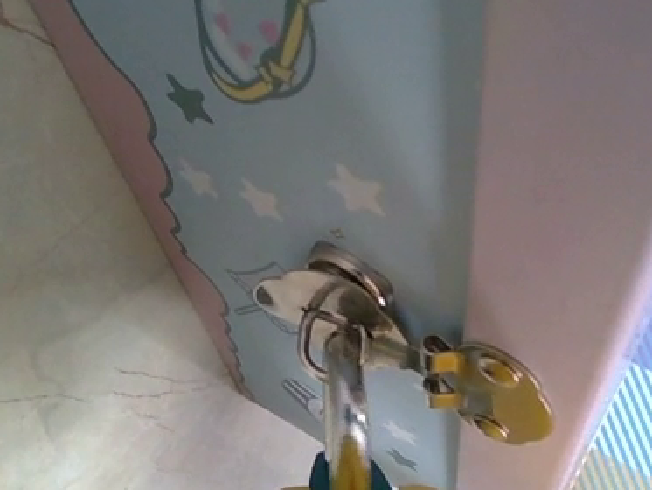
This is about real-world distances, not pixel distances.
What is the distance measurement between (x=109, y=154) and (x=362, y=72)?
54mm

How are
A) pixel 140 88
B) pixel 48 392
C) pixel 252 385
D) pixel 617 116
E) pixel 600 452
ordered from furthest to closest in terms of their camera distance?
pixel 600 452 > pixel 252 385 > pixel 48 392 > pixel 140 88 > pixel 617 116

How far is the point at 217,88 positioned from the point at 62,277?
4.6 centimetres

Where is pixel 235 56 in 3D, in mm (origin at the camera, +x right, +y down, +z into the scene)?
(-9, -19, 70)

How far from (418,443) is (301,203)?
2.28 inches

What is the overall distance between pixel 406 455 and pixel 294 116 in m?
0.080

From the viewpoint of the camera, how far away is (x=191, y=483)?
16.2 cm

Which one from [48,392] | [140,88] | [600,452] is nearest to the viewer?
[140,88]

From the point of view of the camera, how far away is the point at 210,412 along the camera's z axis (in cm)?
15.6

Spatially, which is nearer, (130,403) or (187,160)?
(187,160)

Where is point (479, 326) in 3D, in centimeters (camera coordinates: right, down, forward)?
(1.8, 1.0, 8.1)

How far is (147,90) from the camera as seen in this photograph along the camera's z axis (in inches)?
3.27

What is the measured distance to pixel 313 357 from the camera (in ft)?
0.351

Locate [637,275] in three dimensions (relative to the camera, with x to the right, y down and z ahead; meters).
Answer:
(0.029, 0.003, 0.062)

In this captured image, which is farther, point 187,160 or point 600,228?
point 187,160

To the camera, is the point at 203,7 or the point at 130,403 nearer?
the point at 203,7

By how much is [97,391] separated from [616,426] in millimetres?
607

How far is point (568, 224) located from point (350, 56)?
0.98 inches

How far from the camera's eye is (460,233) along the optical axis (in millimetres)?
71

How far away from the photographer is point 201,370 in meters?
0.146

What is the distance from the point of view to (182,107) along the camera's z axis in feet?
0.268

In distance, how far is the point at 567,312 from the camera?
2.77 inches

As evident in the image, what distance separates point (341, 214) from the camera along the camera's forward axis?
0.081 m
